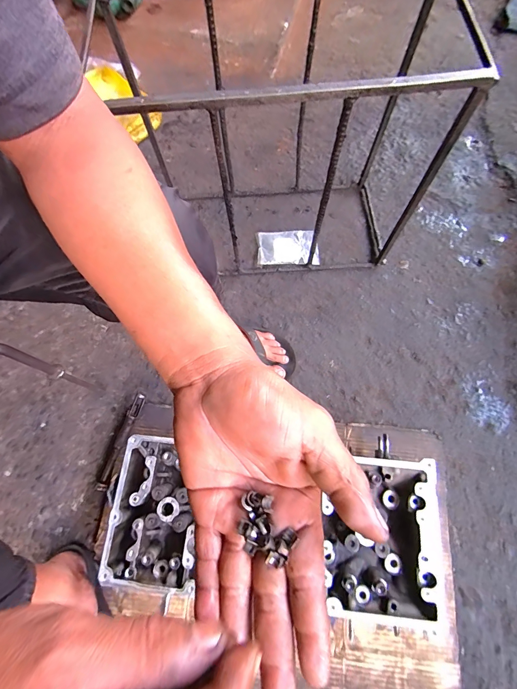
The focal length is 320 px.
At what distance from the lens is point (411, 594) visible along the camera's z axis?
0.489m

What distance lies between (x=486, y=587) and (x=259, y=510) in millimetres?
654

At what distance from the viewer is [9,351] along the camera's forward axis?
0.473 metres

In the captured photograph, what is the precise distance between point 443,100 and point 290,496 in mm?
1253

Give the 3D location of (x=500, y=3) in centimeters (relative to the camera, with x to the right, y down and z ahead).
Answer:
(84.3, -118.9, 112.0)

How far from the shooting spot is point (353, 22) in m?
1.087

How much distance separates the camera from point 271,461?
0.172 m

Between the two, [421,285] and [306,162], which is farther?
[306,162]

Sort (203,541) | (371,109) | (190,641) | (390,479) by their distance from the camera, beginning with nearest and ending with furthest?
(190,641), (203,541), (390,479), (371,109)

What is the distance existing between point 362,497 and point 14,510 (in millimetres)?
767

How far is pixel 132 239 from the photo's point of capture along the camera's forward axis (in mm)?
197

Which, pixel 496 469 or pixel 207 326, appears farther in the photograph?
pixel 496 469

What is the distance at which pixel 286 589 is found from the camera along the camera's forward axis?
0.163m

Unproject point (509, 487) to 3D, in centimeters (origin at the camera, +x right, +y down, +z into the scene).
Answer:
(48.4, 27.5, 61.8)

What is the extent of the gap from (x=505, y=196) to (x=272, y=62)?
0.800 metres

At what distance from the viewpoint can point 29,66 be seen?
7.26 inches

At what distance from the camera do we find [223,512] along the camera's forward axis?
180 mm

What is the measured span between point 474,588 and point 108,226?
2.565 feet

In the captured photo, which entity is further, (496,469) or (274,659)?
(496,469)

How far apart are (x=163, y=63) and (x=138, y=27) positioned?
0.374 feet

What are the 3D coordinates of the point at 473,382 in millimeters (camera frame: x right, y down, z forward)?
(462, 82, 688)

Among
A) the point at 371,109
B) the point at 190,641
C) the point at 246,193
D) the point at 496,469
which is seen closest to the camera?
the point at 190,641

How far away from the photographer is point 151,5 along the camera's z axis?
1.019 m
